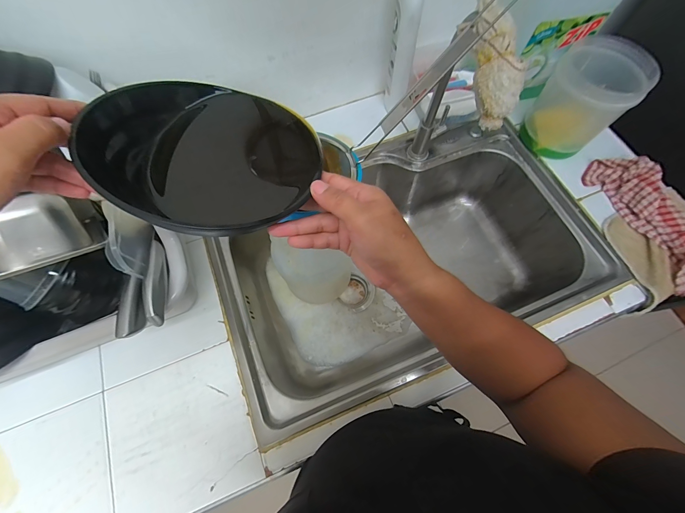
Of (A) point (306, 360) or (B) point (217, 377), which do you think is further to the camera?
(A) point (306, 360)

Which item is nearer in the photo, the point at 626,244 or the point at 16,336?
the point at 16,336

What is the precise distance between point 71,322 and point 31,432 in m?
0.195

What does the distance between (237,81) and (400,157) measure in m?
0.335

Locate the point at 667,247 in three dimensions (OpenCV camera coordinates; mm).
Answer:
(568, -16, 512)

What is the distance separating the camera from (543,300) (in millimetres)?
554

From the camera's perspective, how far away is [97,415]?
1.449 feet

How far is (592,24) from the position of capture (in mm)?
511

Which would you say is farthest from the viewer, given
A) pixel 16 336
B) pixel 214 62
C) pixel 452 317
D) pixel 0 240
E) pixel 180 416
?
pixel 214 62

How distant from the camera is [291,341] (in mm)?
625

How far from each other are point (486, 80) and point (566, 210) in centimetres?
39.3

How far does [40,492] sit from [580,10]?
1.086 meters

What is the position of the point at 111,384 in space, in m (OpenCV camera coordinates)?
(-0.363, 0.202, 0.462)

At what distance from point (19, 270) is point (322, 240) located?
0.304 m

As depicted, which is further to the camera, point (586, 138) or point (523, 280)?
point (523, 280)

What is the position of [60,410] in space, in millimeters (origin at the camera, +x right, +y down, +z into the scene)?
(-427, 234, 444)

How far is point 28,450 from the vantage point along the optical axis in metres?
0.421

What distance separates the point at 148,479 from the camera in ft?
1.293

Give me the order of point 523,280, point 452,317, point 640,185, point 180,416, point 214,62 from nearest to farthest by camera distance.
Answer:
point 452,317, point 180,416, point 214,62, point 640,185, point 523,280

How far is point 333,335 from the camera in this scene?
0.653 meters

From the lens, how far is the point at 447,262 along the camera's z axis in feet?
2.448

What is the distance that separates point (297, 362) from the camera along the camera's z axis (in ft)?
1.988

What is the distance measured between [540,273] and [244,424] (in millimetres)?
658
